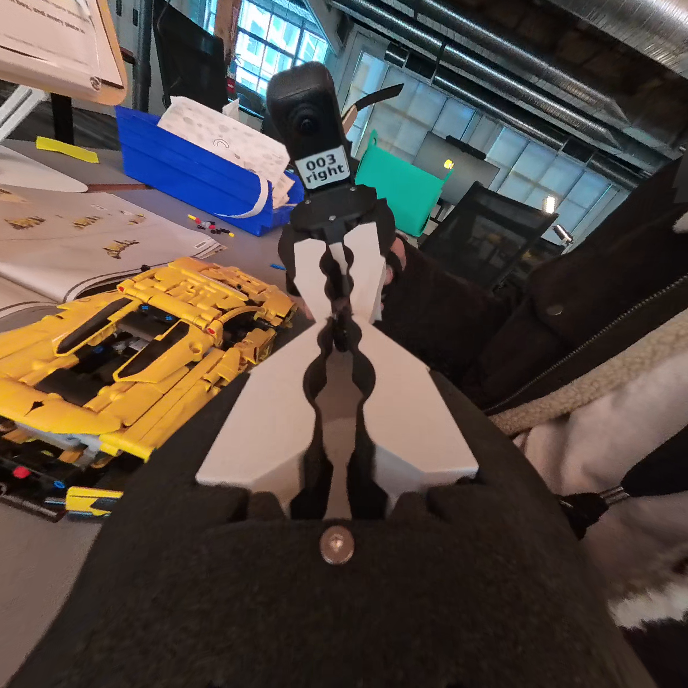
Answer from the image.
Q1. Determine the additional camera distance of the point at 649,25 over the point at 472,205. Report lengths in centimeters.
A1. Around 101.0 cm

